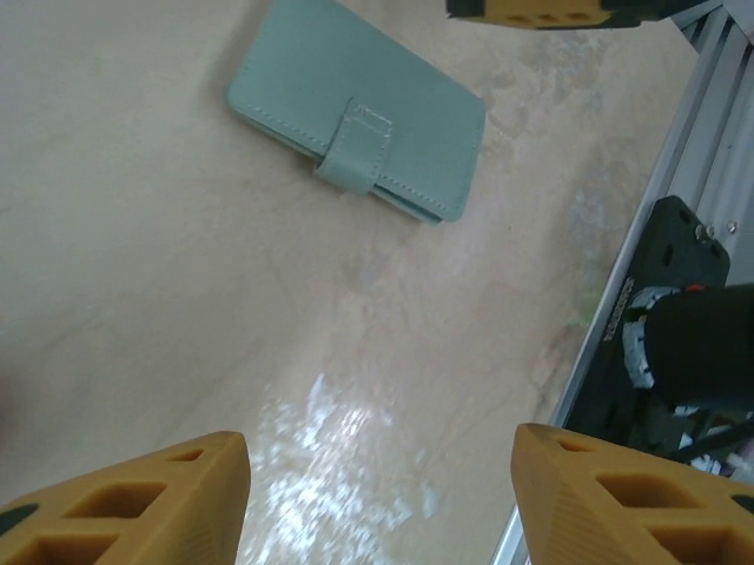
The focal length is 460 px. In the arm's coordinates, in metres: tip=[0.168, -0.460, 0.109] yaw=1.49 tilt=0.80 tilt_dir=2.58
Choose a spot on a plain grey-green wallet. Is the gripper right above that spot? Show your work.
Plain grey-green wallet: at (359, 124)
Spot straight below the gripper: (278, 425)
Offset right in the picture ~ 0.021 m
Offset up in the picture ~ 0.117 m
Picture right, in the arm's axes = (cos(yaw), sin(yaw)) = (cos(1.49), sin(1.49)) = (0.081, 0.997)
Picture up, in the arm's axes = (-sin(yaw), cos(yaw)) = (-0.997, 0.081)
Move = offset right * picture right + offset up * picture up = 0.021 * (0.081, 0.997) + 0.117 * (-0.997, 0.081) = (-0.115, 0.030) m
Target = tip + move = (0.168, -0.460) + (-0.115, 0.030) = (0.053, -0.430) m
Length of the move = sqrt((-0.115)**2 + 0.030**2) = 0.119 m
Lined up (within 0.02 m)? 0.119 >= 0.02, so no
